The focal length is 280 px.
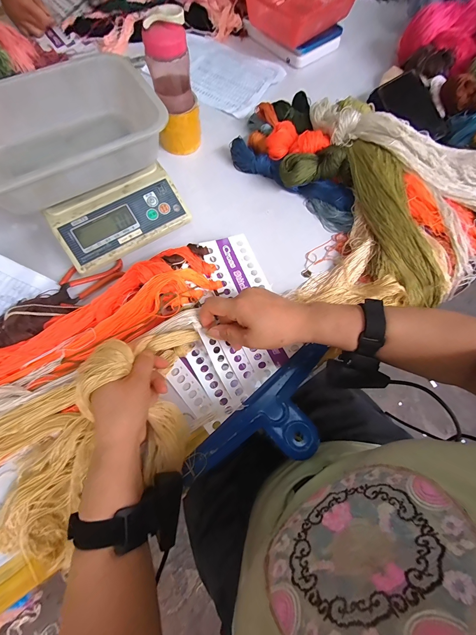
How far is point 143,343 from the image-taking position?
360 mm

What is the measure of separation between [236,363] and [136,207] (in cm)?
29.8

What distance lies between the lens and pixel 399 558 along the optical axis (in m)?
0.178

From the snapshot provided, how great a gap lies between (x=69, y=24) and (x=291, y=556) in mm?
1132

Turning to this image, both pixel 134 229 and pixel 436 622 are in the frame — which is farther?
pixel 134 229

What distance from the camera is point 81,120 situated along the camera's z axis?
1.471ft

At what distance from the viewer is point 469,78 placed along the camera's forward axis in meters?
0.524

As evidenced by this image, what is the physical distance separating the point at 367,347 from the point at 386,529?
0.569ft

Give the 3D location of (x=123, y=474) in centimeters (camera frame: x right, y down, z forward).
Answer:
(-11.3, 15.5, 27.1)

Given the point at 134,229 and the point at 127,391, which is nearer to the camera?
the point at 127,391

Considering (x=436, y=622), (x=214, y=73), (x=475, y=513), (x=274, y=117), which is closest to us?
(x=436, y=622)

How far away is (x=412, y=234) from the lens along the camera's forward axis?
43.2 centimetres

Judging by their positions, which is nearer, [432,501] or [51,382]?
[432,501]

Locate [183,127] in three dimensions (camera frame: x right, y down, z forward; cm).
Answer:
(-10.0, -34.9, 50.7)

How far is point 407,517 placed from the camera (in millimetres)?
203

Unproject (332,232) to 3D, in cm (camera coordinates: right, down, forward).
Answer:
(17.2, -15.5, 49.9)

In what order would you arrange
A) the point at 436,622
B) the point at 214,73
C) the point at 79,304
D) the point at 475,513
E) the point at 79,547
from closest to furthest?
the point at 436,622 < the point at 475,513 < the point at 79,547 < the point at 79,304 < the point at 214,73

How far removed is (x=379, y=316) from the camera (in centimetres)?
31.6

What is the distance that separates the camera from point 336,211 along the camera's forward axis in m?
0.498

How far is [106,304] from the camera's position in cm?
39.6

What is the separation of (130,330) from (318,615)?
13.51 inches

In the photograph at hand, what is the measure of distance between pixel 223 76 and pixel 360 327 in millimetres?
670

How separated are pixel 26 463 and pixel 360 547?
1.228 feet
